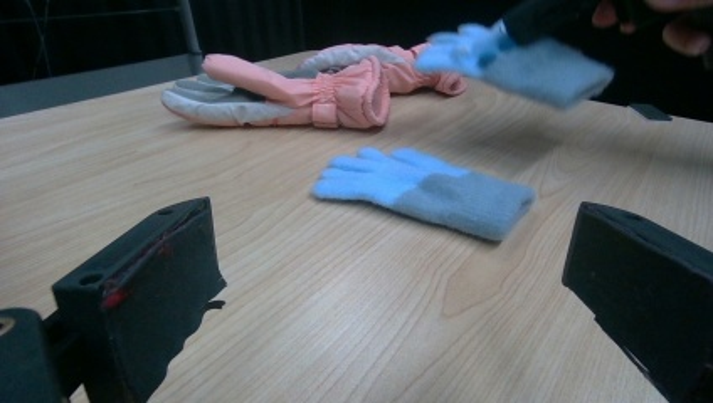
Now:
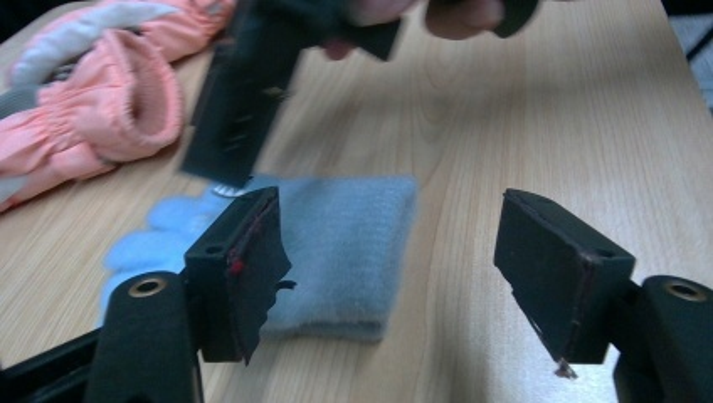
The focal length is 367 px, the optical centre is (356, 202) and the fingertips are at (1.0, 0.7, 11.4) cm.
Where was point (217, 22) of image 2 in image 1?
[425, 80]
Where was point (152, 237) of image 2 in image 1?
[355, 160]
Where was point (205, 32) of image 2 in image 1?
[416, 83]
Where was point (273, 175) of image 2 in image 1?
[445, 159]
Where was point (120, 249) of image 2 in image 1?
[336, 159]
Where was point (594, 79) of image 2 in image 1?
[706, 163]
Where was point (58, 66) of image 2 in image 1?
[329, 67]
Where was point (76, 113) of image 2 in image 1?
[340, 86]
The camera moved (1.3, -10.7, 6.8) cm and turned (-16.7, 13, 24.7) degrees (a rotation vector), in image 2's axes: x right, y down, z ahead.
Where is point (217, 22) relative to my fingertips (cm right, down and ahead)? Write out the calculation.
Same point in image 1: (425, 80)
Lens distortion: small
With the camera's turn undone = (425, 80) rotated by (16.7, -13, -24.7) degrees = (255, -56)
Disparity in y = -56 - 22 = -78 px
Pixels from centre = -56 - 202 = -258 px
Depth = (focal length × move down - pixels from centre × move ahead) / disparity = (367 × (-10.7) - (-258) × 6.8) / (-78) = (-3926.9 - (-1754.4)) / (-78) = -2172.5 / (-78) = 27.9 cm
Right of the camera ≈ -10.7 cm
Down from the camera ≈ -13.8 cm
Offset = (right, down, depth) - fingertips = (-10.7, -13.8, 27.9) - (1.0, 0.7, 11.4) = (-11.7, -14.5, 16.5) cm
Between the fingers? no
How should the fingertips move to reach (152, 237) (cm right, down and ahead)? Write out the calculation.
Same point in image 1: (355, 160)
Lens distortion: small
With the camera's turn undone = (355, 160) rotated by (16.7, -13, -24.7) degrees = (224, 68)
Disparity in y = 68 - 237 = -169 px
Pixels from centre = 68 - 202 = -134 px
Depth = (focal length × move down - pixels from centre × move ahead) / disparity = (367 × (-10.7) - (-134) × 6.8) / (-169) = (-3926.9 - (-911.2)) / (-169) = -3015.7 / (-169) = 17.8 cm
Right of the camera ≈ -10.0 cm
Down from the camera ≈ 1.8 cm
Offset = (right, down, depth) - fingertips = (-10.0, 1.8, 17.8) - (1.0, 0.7, 11.4) = (-11.0, 1.1, 6.4) cm
Between the fingers? no
